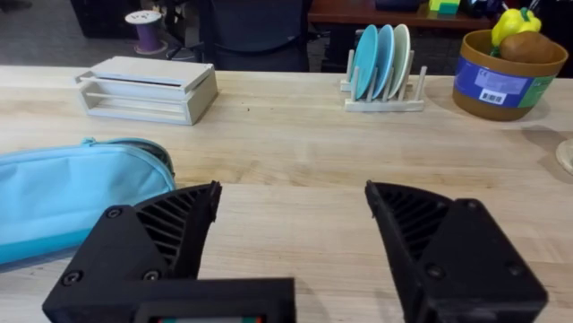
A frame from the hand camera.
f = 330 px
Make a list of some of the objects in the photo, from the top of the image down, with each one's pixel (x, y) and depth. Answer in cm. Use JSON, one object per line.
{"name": "yellow bell pepper", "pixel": [512, 21], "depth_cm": 48.8}
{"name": "cream plate", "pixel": [401, 32], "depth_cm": 46.5}
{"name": "black office chair", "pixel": [243, 35], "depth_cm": 136.0}
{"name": "blue plate", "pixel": [386, 41], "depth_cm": 46.1}
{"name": "brown pot", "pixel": [476, 47], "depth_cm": 54.3}
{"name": "brown potato", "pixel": [524, 47], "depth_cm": 47.3}
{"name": "blue plate", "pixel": [366, 53], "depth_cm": 48.3}
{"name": "white wooden box", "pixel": [133, 88], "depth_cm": 50.1}
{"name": "wooden dish rack", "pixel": [408, 99], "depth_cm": 54.6}
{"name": "light blue pencil case", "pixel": [51, 199], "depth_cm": 30.3}

